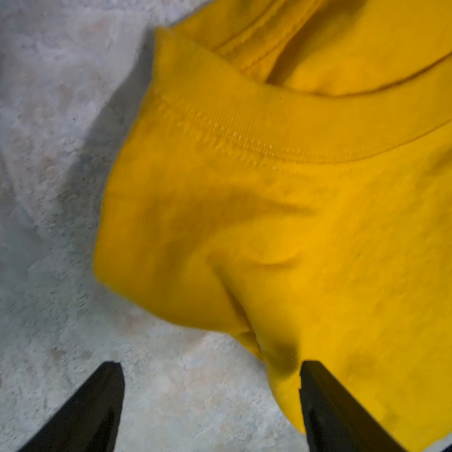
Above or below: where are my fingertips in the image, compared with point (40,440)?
In the image, the fingertips are above point (40,440).
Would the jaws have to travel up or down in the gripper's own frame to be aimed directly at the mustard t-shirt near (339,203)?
The gripper should go up.
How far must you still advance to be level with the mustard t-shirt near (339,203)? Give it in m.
About 0.035 m, forward only.
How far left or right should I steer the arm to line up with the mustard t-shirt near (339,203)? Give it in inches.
My estimate is 2.1 in right.
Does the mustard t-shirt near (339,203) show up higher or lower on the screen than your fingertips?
The mustard t-shirt near (339,203) is higher in the shot.
